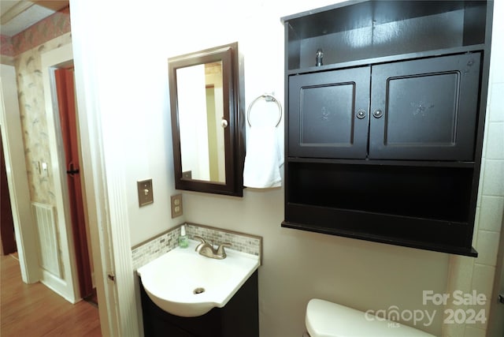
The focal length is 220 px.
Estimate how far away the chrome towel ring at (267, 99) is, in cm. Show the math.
Edges: (246, 110), (282, 110)
Real size ≈ 17.7 cm
Size in pixels = 282 - 246 = 36 px
Distance = focal length × real size / size in pixels = 220 × 17.7 / 36 = 108.2 cm
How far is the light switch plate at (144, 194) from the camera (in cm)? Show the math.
Edges: (144, 179), (146, 205)
Real size ≈ 13.9 cm
Size in pixels = √((146 - 144)² + (205 - 179)²) = 26 px
Distance = focal length × real size / size in pixels = 220 × 13.9 / 26 = 117.6 cm
